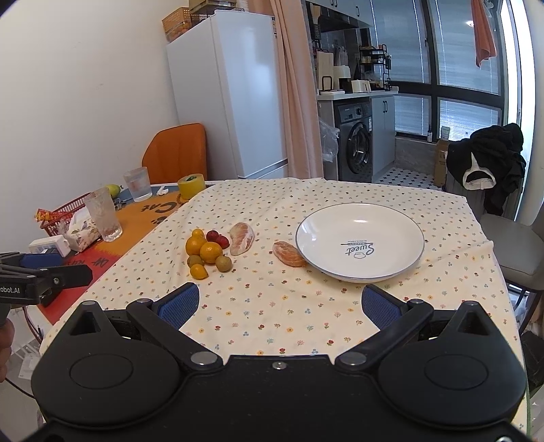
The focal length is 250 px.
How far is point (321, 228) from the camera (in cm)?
44.3
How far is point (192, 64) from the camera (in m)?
1.06
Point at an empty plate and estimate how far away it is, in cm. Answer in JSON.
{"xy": [360, 246], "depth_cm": 40.7}
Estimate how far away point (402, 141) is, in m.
2.49
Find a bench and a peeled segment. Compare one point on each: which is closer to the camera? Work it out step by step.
Bench: pixel (272, 316), depth ~ 31.4 cm
Peeled segment: pixel (288, 254), depth ~ 39.3 cm
Comparison: 31.4 < 39.3
Closer to the camera: bench
